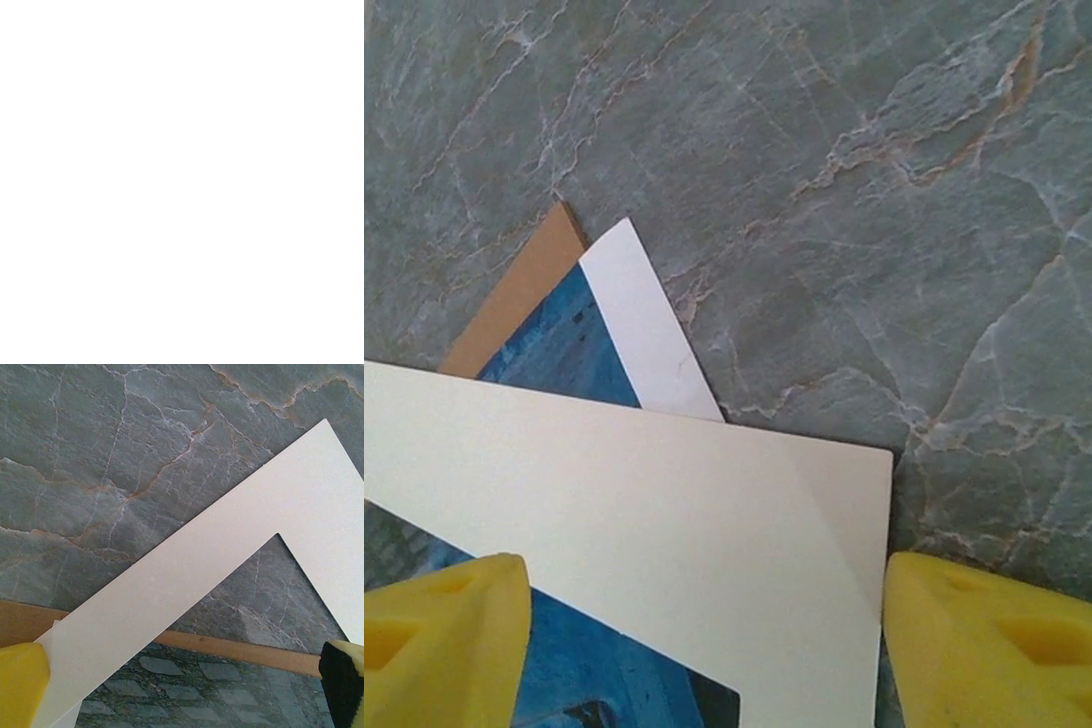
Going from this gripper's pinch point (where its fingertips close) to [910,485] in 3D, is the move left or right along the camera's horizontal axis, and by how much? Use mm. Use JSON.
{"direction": "right", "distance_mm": 32}

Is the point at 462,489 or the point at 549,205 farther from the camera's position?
the point at 462,489

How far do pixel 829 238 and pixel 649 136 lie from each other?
0.167ft

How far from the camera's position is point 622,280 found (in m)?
0.13

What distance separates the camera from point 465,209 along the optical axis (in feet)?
0.57

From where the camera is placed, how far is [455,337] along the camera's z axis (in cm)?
17.6

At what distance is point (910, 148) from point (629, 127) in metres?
0.07

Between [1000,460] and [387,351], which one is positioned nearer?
[1000,460]

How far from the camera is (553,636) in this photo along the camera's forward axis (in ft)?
0.48

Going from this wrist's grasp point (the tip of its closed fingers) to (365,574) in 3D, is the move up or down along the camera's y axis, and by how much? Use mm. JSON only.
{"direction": "down", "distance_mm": 43}

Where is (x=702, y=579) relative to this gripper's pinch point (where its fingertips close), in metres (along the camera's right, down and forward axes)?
(-0.002, 0.008, 0.025)

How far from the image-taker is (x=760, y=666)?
4.33 inches

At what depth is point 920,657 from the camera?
0.08 metres

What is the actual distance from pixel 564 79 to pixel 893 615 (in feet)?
0.46

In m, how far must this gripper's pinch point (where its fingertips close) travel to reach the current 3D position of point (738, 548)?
0.02

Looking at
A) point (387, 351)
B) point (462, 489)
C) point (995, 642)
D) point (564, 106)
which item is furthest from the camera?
point (387, 351)

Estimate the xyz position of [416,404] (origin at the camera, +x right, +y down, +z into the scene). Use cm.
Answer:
(-10.2, 1.3, 18.9)

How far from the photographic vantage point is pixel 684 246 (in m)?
0.12

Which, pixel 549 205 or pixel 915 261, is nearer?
pixel 915 261

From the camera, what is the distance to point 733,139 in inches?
4.53

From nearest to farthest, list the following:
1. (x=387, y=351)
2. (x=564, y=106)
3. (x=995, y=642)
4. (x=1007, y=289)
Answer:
(x=995, y=642), (x=1007, y=289), (x=564, y=106), (x=387, y=351)

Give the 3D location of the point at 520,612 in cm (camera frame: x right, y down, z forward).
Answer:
(-3.2, 3.8, 8.9)

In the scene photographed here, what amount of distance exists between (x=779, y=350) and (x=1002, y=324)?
0.04 meters

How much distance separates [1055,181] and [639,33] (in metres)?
0.09

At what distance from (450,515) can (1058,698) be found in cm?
16.6

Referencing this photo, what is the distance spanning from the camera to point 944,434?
0.09 m

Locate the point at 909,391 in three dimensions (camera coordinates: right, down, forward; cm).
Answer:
(2.9, 0.4, 9.5)
